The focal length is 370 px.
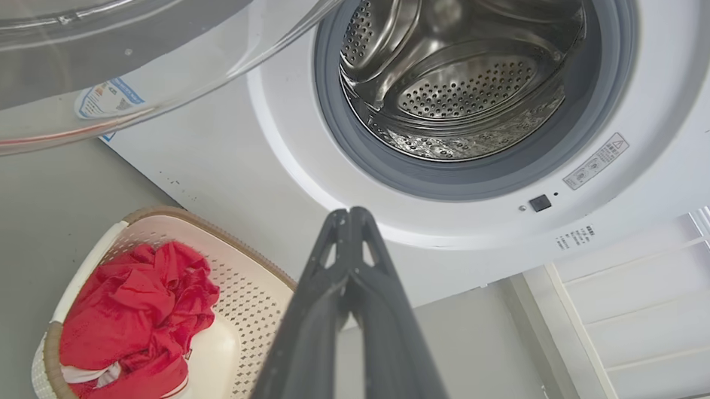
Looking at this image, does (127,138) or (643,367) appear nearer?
(127,138)

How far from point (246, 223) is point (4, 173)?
309 mm

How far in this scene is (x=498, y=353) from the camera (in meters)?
1.39

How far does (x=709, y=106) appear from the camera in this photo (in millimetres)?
371

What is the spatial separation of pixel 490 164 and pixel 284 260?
0.36 m

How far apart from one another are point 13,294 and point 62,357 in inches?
4.71

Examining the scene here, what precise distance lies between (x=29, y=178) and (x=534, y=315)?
1933 mm

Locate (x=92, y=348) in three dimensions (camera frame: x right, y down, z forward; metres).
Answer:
(-0.267, 0.151, 0.373)

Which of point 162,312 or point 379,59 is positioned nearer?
point 162,312

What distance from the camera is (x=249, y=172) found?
523mm

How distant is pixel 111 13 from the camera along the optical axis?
0.23 metres

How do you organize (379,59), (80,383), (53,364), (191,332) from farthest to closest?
(379,59) → (191,332) → (80,383) → (53,364)

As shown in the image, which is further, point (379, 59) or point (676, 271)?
point (676, 271)

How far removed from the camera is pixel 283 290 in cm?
54.5

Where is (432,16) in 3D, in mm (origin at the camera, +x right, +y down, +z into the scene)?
(151, -357, 720)

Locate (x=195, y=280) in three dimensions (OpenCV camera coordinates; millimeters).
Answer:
(-207, 105, 483)

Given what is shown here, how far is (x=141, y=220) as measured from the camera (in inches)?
16.40

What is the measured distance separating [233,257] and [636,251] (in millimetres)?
1858

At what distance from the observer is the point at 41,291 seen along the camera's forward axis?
42.9 centimetres

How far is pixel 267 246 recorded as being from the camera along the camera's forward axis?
2.020 feet

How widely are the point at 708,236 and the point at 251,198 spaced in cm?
186.4

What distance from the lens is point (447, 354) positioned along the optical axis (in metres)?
1.10

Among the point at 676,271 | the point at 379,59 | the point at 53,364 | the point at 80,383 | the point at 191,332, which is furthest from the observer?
the point at 676,271
